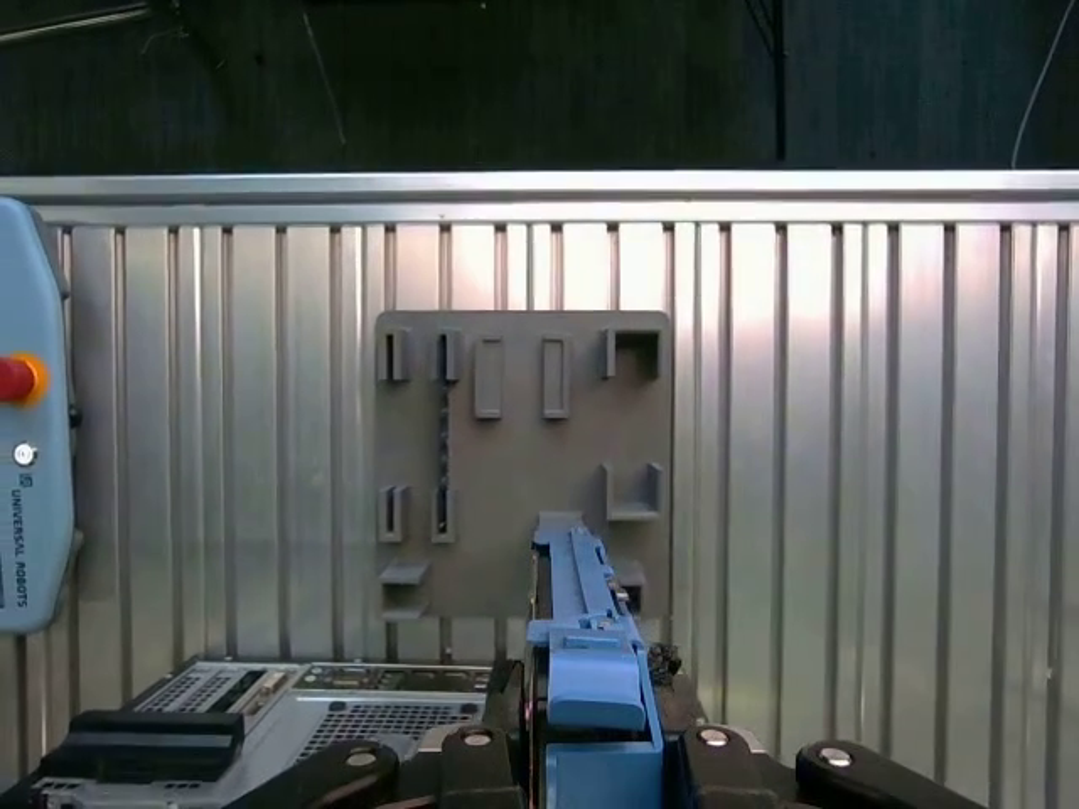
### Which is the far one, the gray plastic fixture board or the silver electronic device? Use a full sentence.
Of the pair the gray plastic fixture board and the silver electronic device, the one farther out is the gray plastic fixture board.

